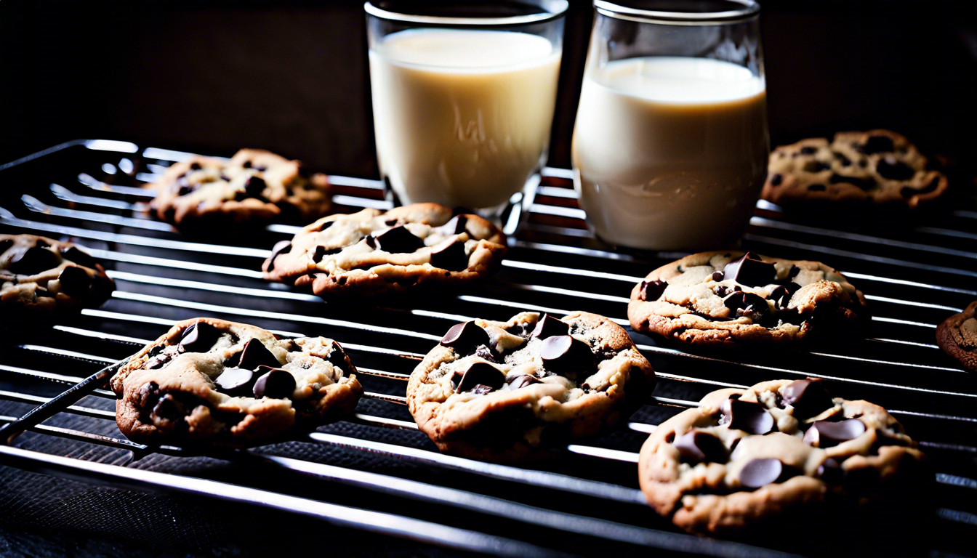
The length of the cookie at pixel (x=773, y=459) is about eight centimetres.
From the viewpoint of this photo, the cookie at pixel (x=773, y=459) is thirty centimetres away.
Along its longest axis, the chocolate chunk at pixel (x=832, y=432) measures two centimetres.
